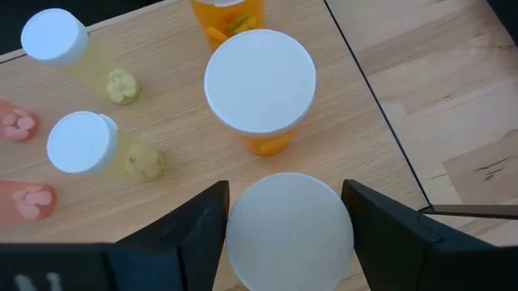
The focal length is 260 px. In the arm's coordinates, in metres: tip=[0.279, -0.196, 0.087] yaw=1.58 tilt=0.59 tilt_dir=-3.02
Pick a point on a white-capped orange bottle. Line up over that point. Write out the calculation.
White-capped orange bottle: pixel (289, 230)
Going straight down, the gripper lands at: (288, 191)
Offset right in the picture ≈ 0.000 m
Offset up in the picture ≈ -0.014 m
Picture right, in the arm's axes = (cos(yaw), sin(yaw)) = (cos(1.58), sin(1.58)) = (-0.009, 1.000)
Picture up, in the arm's axes = (-sin(yaw), cos(yaw)) = (-1.000, -0.009)
Move = offset right × picture right + offset up × picture up = 0.000 × (-0.009, 1.000) + (-0.014) × (-1.000, -0.009) = (0.014, 0.000) m
Target = tip + move = (0.279, -0.196) + (0.014, 0.000) = (0.293, -0.196) m
Length of the move = √(0.014² + 0.000²) = 0.014 m
Lined up before moving (within 0.02 m)? 0.014 < 0.02, so yes
